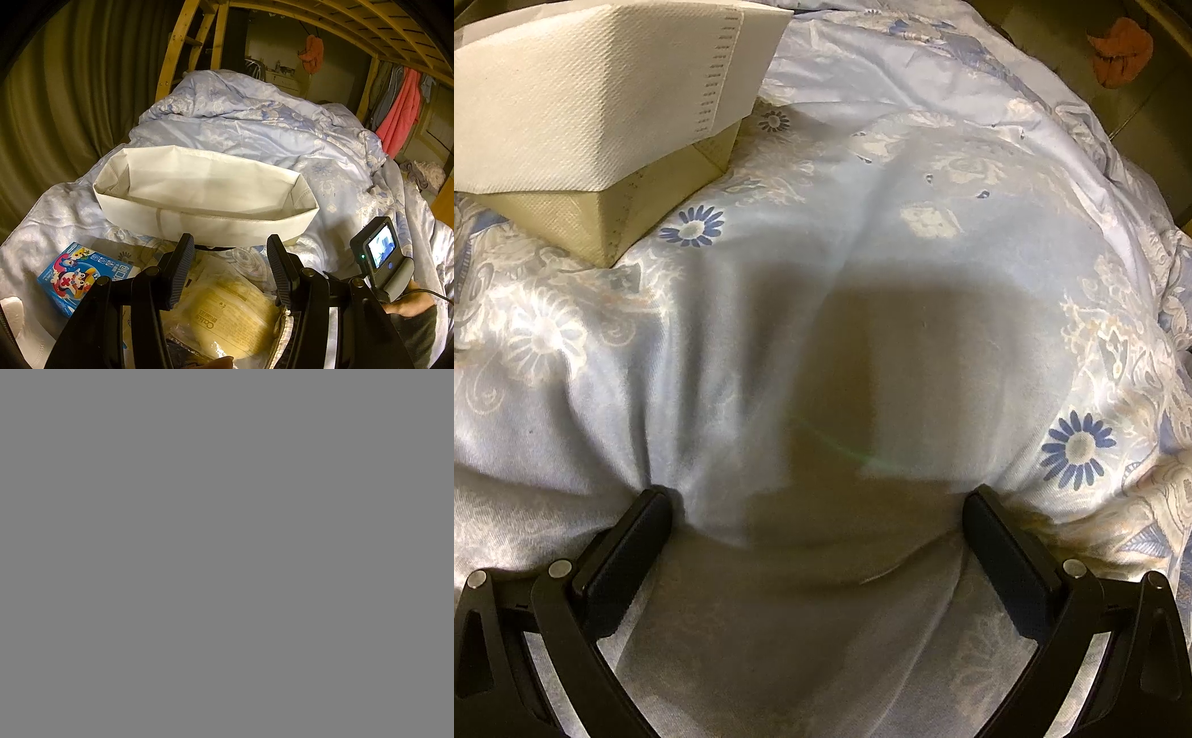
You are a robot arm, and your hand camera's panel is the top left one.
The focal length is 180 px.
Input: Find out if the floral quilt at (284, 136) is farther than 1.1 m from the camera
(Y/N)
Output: N
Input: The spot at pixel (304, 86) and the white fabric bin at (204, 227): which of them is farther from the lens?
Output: That would be the spot at pixel (304, 86).
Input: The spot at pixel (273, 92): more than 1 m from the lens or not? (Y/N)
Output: N
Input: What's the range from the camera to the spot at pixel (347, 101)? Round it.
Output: The spot at pixel (347, 101) sits about 2.00 m away.
